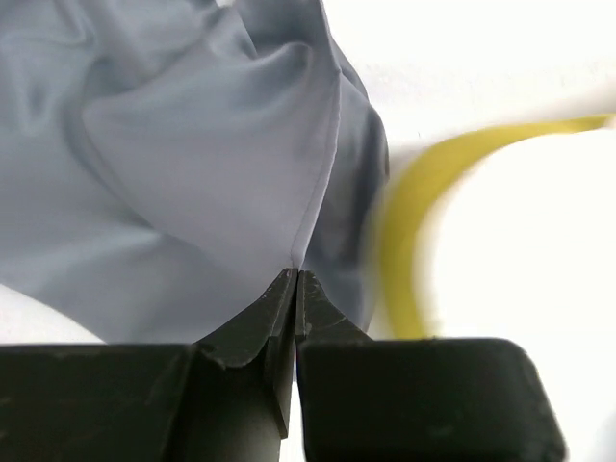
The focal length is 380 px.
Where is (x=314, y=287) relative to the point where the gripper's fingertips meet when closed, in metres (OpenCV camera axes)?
(0.007, 0.000, -0.029)

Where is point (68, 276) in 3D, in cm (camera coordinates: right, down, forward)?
(-17.9, 3.1, 27.6)

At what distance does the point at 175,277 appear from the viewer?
28.4cm

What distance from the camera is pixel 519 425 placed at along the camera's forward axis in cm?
2.9

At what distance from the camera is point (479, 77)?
1.061 ft

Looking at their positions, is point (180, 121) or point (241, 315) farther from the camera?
point (180, 121)

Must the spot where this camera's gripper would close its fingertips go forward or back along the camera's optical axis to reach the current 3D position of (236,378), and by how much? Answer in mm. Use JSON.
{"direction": "back", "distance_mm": 104}

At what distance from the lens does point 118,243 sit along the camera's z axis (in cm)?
28.0

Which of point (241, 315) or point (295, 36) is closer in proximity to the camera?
point (241, 315)

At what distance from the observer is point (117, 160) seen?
259 mm

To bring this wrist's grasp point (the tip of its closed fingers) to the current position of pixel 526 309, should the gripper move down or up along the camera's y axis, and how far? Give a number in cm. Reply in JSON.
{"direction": "down", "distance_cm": 4.5}

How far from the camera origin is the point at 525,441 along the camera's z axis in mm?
28

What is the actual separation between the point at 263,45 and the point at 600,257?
0.33 meters

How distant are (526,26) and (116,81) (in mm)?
340

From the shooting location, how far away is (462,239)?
11.13 inches

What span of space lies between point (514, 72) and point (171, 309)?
1.154 feet

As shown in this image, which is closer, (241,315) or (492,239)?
(241,315)

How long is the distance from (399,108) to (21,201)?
291 millimetres

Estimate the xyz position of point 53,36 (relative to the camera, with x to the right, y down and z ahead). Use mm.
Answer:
(-172, -134, 251)

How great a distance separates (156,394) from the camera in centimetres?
3.1

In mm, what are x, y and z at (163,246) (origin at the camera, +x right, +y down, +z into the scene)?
(-111, 9, 285)

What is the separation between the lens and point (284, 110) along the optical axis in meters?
0.28

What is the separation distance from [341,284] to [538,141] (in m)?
0.19

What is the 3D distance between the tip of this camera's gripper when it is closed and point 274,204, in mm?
122

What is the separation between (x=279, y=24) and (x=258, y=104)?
66 mm
